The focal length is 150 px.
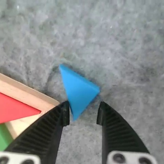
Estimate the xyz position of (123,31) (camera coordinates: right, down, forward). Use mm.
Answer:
(30, -37, 113)

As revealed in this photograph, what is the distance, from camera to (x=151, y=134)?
15.0 centimetres

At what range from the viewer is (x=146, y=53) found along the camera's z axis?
0.120m

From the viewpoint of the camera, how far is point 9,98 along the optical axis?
116 mm

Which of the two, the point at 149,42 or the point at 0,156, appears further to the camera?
the point at 149,42

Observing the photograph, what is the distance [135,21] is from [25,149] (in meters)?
0.107

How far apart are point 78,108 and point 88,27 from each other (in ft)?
0.203

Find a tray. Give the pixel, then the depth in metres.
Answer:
[11, 88], 0.112 metres

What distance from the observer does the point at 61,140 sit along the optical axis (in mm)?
148

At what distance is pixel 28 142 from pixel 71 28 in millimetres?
78

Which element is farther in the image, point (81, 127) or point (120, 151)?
point (81, 127)

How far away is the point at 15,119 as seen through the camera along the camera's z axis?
0.123 meters

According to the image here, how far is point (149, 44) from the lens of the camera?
117 mm

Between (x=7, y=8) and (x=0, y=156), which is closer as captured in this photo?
(x=0, y=156)

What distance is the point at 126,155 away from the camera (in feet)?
0.247

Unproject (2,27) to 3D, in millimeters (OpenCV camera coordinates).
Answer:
(-56, -38, 107)

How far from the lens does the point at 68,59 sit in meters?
0.118
